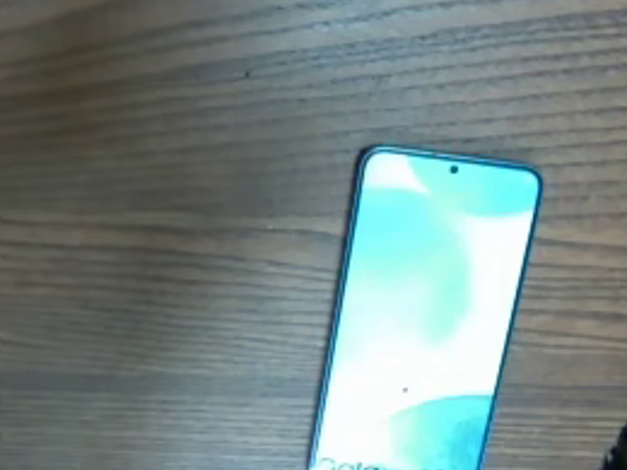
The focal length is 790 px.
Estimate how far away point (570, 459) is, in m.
0.356
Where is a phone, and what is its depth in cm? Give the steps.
Pixel: (444, 206)
Opposite edges: (333, 314), (507, 343)
Size in pixels = sqrt((507 - 333)**2 + (343 - 314)**2) = 176 px
True size ~ 7.5 cm
Depth = focal length * true size / size in pixels = 790 * 7.5 / 176 = 33.7 cm
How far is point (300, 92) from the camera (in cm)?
31.7
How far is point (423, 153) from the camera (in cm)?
31.7
